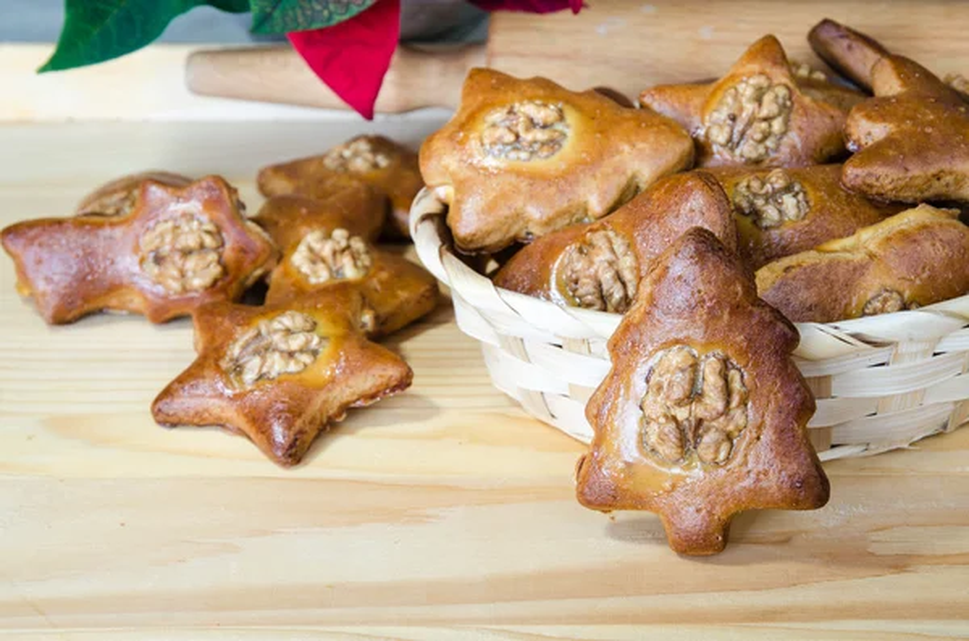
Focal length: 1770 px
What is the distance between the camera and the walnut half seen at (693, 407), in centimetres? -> Approx. 43.7 cm.
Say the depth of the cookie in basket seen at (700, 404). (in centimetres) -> Approx. 43.7 cm.
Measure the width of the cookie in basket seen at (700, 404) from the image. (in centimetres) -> Approx. 5.6 cm.
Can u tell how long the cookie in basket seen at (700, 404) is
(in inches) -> Approx. 3.2 in.
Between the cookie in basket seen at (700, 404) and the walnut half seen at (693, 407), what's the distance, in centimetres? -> Approx. 0.2 cm.
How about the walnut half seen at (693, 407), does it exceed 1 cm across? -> Yes.
